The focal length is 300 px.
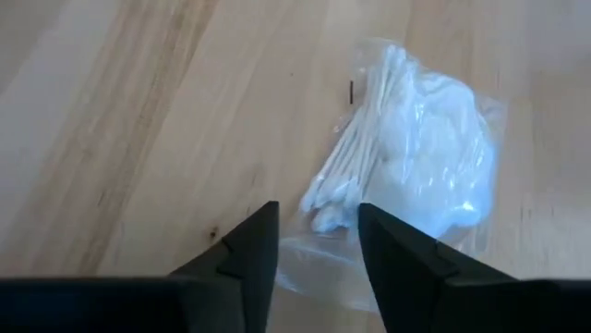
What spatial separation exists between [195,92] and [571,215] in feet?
0.67

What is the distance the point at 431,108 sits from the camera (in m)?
0.12

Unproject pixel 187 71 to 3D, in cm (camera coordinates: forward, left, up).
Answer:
(10.8, 3.8, 3.4)

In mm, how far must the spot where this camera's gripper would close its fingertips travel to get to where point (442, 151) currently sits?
55

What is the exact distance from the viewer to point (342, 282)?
0.10 metres

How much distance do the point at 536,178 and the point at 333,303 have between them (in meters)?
0.14

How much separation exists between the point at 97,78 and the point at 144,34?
0.075 ft

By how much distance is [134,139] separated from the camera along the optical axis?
0.10 meters

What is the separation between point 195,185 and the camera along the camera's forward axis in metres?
0.10

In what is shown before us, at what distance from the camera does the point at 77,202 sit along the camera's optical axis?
0.09m

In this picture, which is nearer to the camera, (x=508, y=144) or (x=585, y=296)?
(x=585, y=296)

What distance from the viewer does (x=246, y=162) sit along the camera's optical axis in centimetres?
10.7

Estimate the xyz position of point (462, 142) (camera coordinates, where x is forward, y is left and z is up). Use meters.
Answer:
(0.122, -0.069, 0.010)

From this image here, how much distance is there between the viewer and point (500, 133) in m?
0.16

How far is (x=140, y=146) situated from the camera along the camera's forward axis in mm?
96

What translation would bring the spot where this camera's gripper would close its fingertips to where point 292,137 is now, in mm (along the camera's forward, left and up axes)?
(5, 11, 29)

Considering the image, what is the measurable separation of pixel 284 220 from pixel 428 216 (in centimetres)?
5.4

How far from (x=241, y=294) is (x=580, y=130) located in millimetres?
239

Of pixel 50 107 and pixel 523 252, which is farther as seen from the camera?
pixel 523 252

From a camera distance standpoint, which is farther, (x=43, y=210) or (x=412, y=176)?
(x=412, y=176)

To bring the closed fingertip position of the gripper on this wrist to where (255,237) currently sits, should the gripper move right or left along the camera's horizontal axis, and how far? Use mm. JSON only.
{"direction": "left", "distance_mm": 20}

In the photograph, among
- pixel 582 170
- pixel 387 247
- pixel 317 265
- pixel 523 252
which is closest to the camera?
pixel 387 247

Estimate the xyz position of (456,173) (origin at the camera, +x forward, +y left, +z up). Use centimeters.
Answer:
(11.8, -6.5, -0.3)

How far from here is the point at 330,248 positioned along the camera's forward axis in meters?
0.10

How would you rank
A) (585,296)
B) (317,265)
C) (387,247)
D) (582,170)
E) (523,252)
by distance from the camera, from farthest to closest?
(582,170)
(523,252)
(317,265)
(387,247)
(585,296)

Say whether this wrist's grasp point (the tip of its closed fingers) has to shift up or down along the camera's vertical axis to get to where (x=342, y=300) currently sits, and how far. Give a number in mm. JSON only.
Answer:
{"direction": "down", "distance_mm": 28}

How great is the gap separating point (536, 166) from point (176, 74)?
0.19 meters
